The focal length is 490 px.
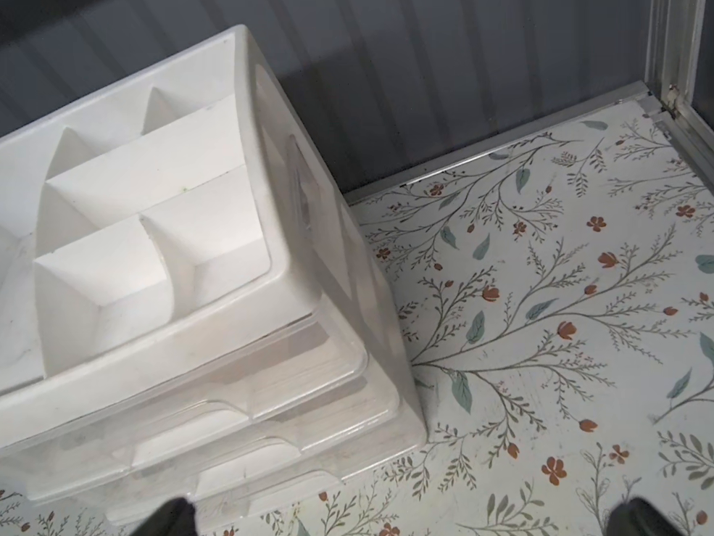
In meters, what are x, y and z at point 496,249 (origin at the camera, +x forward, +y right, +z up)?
(0.463, 0.137, 0.017)

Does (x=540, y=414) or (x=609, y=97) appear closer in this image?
(x=540, y=414)

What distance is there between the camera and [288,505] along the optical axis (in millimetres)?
410

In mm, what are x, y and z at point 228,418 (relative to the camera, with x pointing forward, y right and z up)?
(301, -74, -82)

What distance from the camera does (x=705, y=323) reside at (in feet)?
1.14

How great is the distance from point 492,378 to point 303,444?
6.24 inches

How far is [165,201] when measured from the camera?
29.8 cm

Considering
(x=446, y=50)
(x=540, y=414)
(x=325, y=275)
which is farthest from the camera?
(x=446, y=50)

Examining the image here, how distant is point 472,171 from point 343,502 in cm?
33.5

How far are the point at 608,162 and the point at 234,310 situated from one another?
40.6cm

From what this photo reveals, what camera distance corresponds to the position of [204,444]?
1.049ft

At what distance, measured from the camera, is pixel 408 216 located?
0.53 metres

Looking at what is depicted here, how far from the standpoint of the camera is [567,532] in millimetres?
317

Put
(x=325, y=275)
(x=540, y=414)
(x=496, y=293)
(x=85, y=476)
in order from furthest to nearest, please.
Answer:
(x=496, y=293) → (x=540, y=414) → (x=85, y=476) → (x=325, y=275)

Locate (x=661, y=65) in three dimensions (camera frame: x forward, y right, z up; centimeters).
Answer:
(48.6, 33.0, 20.5)

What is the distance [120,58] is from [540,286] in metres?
0.44

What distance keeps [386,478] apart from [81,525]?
0.29 metres

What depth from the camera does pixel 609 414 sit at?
0.34 meters

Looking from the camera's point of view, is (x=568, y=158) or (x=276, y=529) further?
(x=568, y=158)

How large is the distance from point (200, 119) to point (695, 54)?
1.579 feet

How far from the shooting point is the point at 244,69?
269 mm

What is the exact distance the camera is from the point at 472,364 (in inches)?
16.12

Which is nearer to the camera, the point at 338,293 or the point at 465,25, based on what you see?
the point at 338,293
